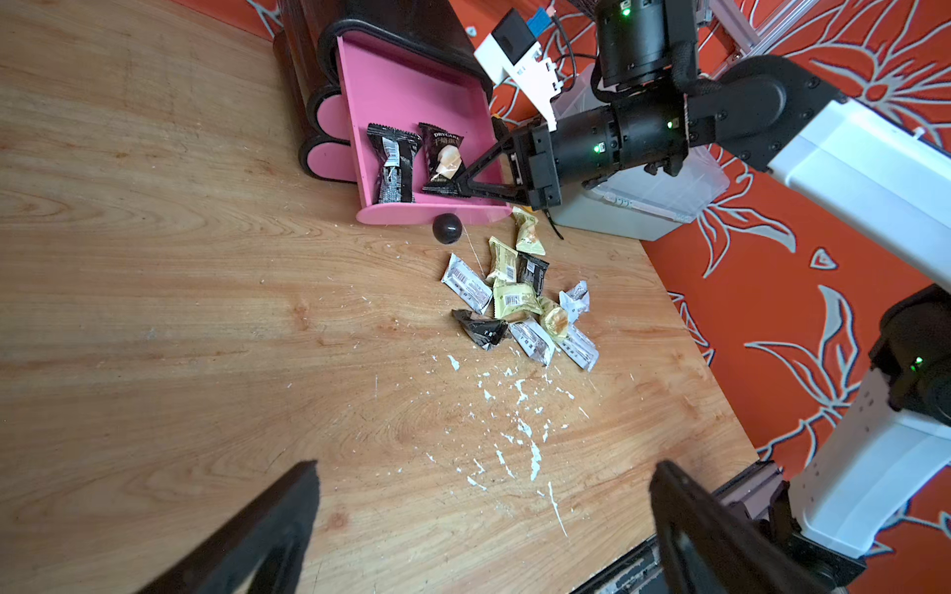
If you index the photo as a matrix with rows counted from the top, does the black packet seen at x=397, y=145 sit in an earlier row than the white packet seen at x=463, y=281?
yes

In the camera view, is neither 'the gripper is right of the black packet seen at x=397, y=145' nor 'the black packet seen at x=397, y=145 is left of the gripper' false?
yes

